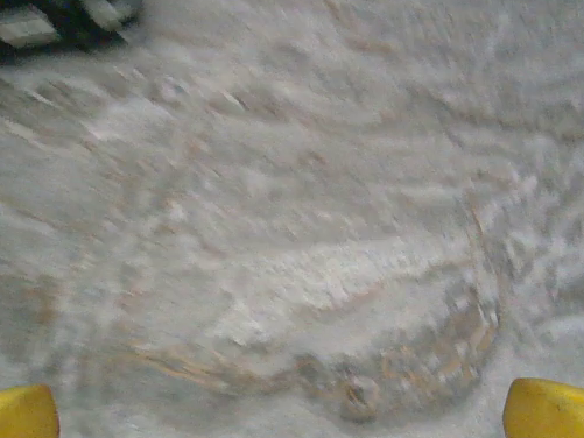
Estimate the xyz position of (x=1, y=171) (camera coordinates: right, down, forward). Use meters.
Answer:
(-0.182, -0.030, 0.278)

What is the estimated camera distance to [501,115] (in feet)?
0.957

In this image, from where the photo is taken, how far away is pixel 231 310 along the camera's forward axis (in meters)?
0.254

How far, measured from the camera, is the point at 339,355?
247mm

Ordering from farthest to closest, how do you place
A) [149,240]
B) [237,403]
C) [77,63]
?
[77,63] > [149,240] > [237,403]

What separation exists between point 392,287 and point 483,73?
6.09 inches

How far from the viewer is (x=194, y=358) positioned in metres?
0.246

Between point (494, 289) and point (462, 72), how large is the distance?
0.141 metres

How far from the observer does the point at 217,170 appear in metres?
0.279

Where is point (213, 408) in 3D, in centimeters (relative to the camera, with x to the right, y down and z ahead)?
(-4.2, 10.1, 23.8)

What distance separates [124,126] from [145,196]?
0.051 meters

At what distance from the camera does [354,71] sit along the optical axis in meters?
0.301

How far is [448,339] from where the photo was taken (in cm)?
25.0

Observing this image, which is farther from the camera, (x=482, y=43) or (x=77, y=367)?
(x=482, y=43)

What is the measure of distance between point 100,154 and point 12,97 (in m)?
0.076

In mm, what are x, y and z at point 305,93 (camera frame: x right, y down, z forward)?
(9, -80, 295)

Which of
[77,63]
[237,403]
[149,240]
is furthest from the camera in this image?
[77,63]

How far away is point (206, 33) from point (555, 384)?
0.293 meters

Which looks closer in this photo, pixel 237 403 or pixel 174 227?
pixel 237 403

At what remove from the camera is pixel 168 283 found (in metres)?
0.258

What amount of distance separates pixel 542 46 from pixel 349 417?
0.877 ft

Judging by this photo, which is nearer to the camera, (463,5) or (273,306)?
(273,306)

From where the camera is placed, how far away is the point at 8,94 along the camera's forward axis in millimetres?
294
